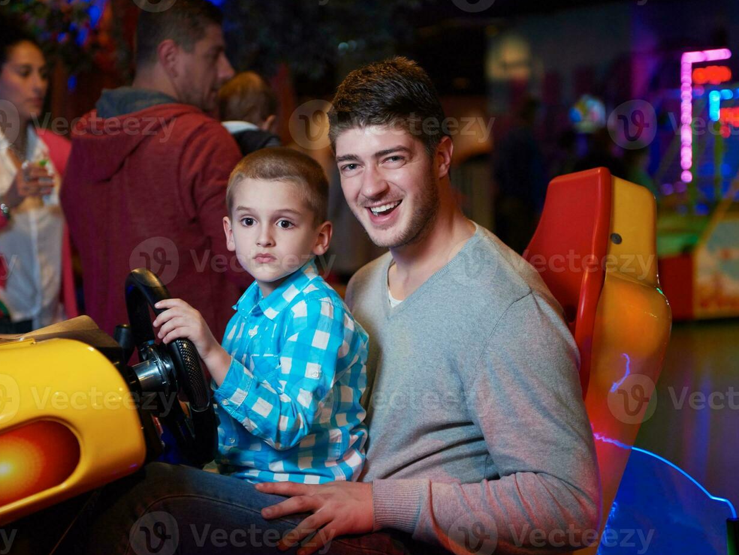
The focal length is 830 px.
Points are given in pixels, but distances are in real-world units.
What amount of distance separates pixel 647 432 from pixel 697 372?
3.70 ft

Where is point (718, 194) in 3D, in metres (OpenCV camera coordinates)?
(2.86, -0.68, 6.86)

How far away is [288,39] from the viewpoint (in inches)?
181

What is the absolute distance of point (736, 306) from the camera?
6.34m

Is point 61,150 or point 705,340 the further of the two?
point 705,340

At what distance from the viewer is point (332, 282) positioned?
3.95 meters

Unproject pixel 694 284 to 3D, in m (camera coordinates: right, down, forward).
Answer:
(2.42, 0.05, 6.24)

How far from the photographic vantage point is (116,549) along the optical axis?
116 cm

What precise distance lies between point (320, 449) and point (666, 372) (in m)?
3.64

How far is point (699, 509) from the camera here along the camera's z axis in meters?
1.51

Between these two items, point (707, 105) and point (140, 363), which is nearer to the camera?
point (140, 363)

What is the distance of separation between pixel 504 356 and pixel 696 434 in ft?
8.72

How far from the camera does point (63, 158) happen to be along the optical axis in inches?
117

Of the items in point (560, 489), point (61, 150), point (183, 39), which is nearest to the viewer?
point (560, 489)

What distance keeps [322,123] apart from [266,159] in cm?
707

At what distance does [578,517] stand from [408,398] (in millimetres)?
331

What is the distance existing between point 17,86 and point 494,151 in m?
6.92

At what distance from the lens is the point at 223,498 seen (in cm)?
128

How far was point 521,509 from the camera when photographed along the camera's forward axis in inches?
47.7

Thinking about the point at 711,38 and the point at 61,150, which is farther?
the point at 711,38

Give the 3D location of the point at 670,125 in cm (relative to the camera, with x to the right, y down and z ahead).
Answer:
(298, -150, 828)

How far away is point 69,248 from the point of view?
2921 millimetres

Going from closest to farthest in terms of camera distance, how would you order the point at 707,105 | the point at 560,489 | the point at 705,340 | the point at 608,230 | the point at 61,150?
the point at 560,489 < the point at 608,230 < the point at 61,150 < the point at 705,340 < the point at 707,105
